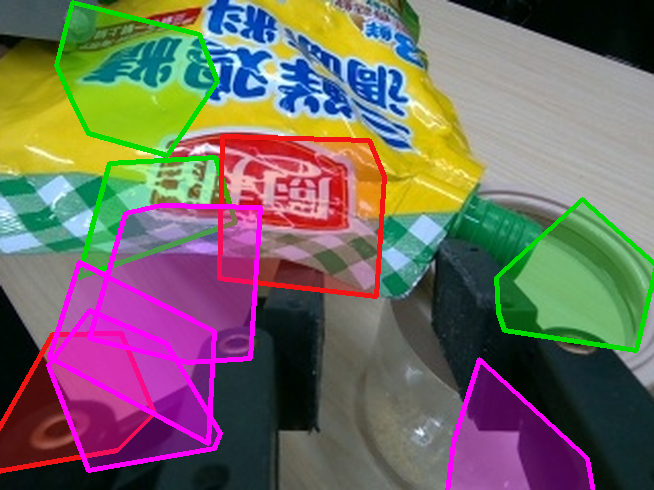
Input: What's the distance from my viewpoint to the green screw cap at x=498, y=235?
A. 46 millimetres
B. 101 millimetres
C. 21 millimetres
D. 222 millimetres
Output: B. 101 millimetres
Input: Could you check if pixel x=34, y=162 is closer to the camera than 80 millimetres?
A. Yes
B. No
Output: B. No
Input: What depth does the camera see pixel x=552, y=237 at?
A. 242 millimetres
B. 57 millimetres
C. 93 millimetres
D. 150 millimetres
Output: D. 150 millimetres
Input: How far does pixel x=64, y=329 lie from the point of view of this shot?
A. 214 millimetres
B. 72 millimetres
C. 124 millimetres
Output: A. 214 millimetres
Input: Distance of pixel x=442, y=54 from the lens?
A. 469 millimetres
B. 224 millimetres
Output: A. 469 millimetres
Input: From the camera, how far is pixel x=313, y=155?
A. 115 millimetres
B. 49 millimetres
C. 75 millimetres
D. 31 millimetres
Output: A. 115 millimetres
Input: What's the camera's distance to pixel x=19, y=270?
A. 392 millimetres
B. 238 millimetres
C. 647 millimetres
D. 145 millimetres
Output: B. 238 millimetres
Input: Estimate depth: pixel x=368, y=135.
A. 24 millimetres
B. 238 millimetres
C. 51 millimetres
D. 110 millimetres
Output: D. 110 millimetres
